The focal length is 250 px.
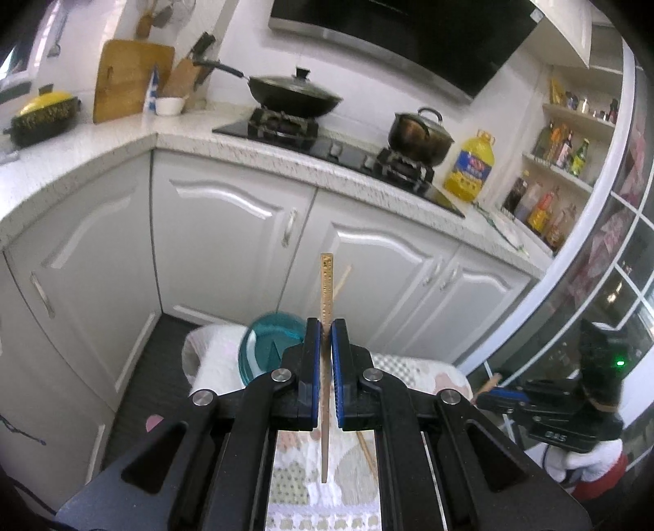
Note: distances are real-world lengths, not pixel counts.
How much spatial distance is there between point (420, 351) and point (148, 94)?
147.0 cm

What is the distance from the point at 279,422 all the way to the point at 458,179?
1170mm

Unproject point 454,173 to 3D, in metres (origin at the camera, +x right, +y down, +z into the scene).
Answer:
(0.590, -0.420, 0.968)

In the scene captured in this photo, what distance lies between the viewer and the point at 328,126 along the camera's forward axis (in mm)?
965

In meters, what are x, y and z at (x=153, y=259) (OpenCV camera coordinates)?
(-0.569, -0.025, 0.702)

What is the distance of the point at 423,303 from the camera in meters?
0.806

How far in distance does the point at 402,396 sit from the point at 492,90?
1.387 meters

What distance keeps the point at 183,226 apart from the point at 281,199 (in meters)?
0.301

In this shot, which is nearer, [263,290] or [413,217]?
[413,217]

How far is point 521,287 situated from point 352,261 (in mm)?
724

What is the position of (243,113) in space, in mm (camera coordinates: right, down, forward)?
(-346, -660, 897)

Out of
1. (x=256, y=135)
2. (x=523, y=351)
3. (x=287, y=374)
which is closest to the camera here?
(x=287, y=374)

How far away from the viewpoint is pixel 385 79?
0.828 metres

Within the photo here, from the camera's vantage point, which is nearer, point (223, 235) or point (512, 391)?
point (512, 391)

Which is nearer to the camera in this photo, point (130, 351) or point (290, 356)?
point (290, 356)

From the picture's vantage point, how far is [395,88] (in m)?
0.849

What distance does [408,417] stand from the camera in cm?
5.8

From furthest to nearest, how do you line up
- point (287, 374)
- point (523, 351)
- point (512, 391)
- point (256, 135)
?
point (523, 351) > point (256, 135) > point (512, 391) > point (287, 374)

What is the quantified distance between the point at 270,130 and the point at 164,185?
1.184 ft

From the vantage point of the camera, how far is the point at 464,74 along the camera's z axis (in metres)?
0.663

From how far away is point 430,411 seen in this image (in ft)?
0.208

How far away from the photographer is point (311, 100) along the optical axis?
0.621 m

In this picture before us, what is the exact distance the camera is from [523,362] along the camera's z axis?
0.882 m
